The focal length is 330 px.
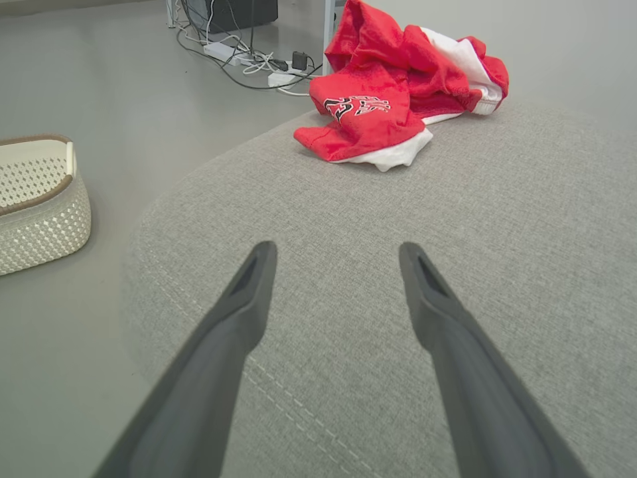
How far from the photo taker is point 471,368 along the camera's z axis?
6.1 cm

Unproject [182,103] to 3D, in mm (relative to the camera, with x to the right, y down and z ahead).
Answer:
(-472, -474, 1154)

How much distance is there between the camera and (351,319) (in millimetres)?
169

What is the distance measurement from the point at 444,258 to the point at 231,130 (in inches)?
38.57

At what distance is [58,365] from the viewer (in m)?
0.482

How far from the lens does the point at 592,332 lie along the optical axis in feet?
0.497

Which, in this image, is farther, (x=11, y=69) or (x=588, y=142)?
(x=11, y=69)

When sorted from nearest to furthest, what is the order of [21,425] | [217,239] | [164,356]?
[164,356]
[217,239]
[21,425]

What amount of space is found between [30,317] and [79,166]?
0.485 m

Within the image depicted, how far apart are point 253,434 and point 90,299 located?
21.27 inches

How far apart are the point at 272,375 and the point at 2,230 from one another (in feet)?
1.977

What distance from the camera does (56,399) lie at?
0.449 m

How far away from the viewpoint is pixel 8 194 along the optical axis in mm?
657

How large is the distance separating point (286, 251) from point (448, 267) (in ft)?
0.317

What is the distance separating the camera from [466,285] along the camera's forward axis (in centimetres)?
17.5

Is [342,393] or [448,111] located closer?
[342,393]

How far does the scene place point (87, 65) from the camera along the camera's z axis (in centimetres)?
138.5

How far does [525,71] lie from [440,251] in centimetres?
65.3

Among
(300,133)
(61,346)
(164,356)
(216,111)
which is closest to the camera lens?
(164,356)

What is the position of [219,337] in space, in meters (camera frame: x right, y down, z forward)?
(-0.021, 0.021, 0.073)

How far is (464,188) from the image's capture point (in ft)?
0.756

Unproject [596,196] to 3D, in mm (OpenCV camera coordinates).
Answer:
(209, -32, 221)

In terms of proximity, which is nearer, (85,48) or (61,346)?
(61,346)
